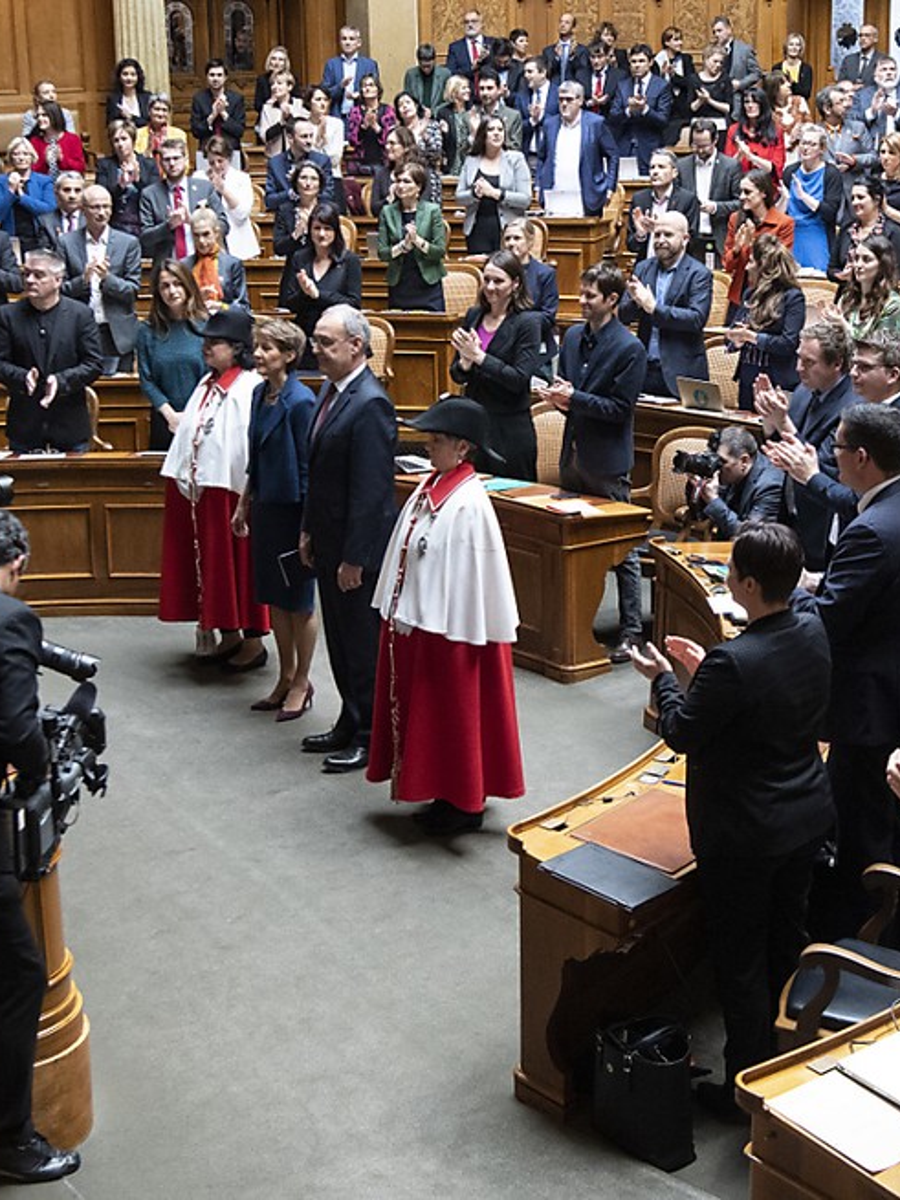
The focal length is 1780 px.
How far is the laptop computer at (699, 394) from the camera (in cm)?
907.0
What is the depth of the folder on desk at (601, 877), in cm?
485.2
